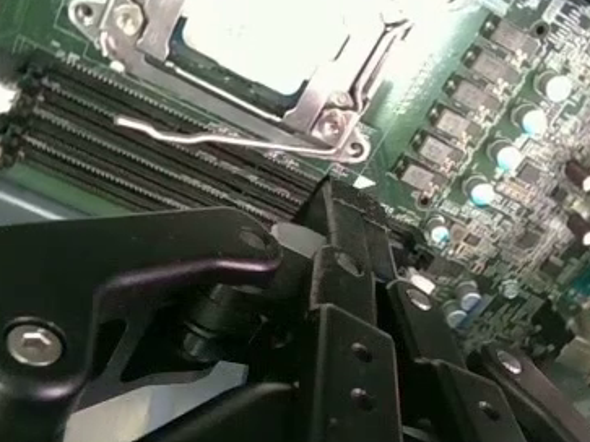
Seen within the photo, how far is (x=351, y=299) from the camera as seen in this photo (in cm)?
11.4

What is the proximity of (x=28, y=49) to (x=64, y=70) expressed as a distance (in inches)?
0.51

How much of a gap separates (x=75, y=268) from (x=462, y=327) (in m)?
0.20

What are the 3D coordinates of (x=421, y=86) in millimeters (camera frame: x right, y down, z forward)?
(41, -43, 212)

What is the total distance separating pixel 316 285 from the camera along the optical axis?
114 millimetres

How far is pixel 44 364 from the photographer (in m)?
0.07

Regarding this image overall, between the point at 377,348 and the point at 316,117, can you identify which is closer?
the point at 377,348

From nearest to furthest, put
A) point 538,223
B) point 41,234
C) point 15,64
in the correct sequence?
point 41,234 < point 15,64 < point 538,223

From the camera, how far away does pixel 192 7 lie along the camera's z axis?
19.1 centimetres

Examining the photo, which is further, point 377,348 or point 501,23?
point 501,23

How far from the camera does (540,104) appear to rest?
0.709 feet

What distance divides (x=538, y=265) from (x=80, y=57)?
179mm

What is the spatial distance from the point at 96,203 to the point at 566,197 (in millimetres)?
167

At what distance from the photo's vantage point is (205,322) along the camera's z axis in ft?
0.36

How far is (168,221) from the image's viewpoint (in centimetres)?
10.7

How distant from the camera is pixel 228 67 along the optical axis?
7.87 inches

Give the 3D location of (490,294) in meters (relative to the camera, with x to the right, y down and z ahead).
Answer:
(0.076, 0.029, 0.251)

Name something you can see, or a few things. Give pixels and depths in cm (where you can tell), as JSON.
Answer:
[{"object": "socket", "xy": [125, 18], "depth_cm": 19.4}, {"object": "thin wire lever", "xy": [225, 140]}, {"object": "cpu", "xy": [270, 5], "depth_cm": 19.1}]
